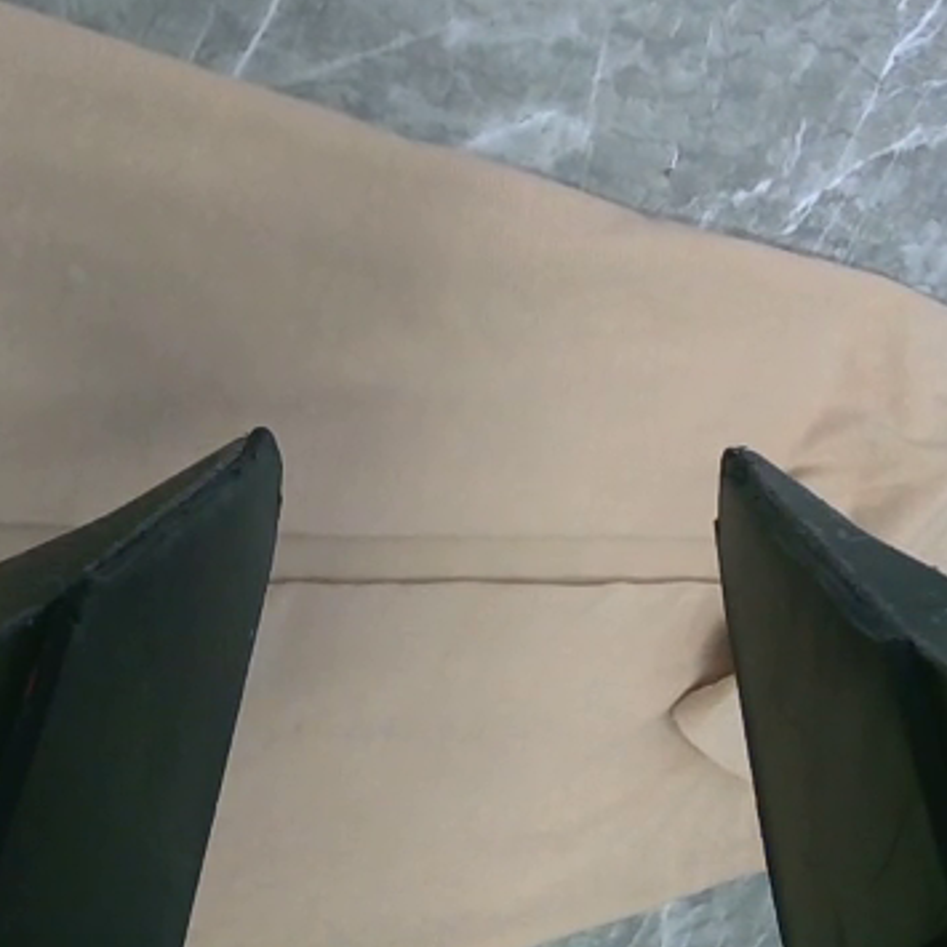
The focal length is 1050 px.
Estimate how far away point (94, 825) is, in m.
0.09
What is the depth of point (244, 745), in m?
0.25
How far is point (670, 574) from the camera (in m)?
0.34
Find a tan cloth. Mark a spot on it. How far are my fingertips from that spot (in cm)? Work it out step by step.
Where the fingertips would meet: at (496, 467), depth ≈ 14.9 cm
Tan cloth: at (17, 257), depth ≈ 19.8 cm
Ahead = object depth − fingertip depth = 19.8 − 14.9 = 4.9 cm
Right of the fingertips ≈ -9.3 cm
Down from the fingertips ≈ -3.4 cm
Straight-line distance = √(ahead² + right² + down²) = √(4.9² + (-9.3)² + (-3.4)²) = 11.0 cm
